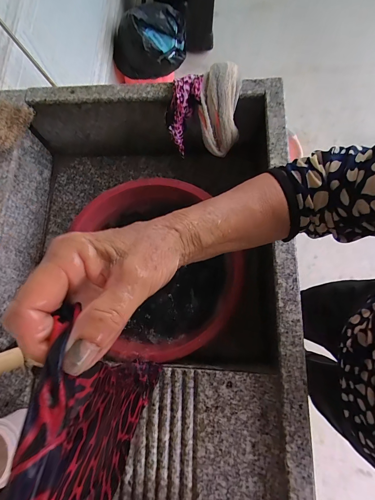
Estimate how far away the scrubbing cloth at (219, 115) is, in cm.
57.4
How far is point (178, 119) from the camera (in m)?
0.55
